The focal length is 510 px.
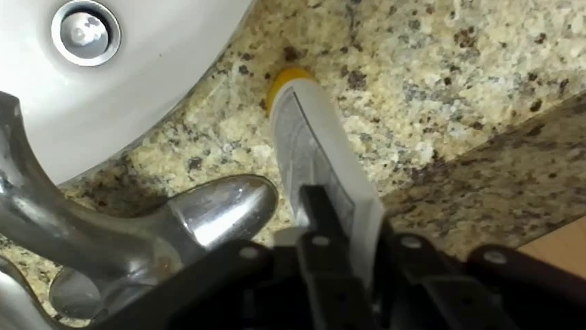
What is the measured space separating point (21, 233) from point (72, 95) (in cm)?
15.0

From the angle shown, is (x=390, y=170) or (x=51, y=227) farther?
(x=390, y=170)

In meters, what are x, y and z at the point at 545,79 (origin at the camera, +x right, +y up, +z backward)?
(0.142, 0.049, -0.300)

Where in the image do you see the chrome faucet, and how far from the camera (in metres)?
(82, 237), 0.223 metres

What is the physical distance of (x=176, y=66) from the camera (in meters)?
0.303

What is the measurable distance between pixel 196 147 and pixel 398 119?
11.7 cm

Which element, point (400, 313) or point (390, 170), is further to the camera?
point (390, 170)

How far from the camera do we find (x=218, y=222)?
0.961ft

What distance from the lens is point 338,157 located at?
0.538ft

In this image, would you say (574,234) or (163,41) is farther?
(163,41)

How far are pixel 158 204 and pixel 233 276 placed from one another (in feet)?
0.655

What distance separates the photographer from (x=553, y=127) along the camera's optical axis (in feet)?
0.976

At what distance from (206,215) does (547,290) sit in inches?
8.14

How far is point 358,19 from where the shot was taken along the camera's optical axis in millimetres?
263

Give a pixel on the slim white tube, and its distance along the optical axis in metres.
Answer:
(314, 131), 0.177 metres

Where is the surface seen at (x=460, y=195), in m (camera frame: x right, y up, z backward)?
(0.093, -0.017, -0.292)

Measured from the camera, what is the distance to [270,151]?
0.292 m

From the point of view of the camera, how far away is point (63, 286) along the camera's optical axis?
0.310 meters

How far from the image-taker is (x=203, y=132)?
0.280 metres
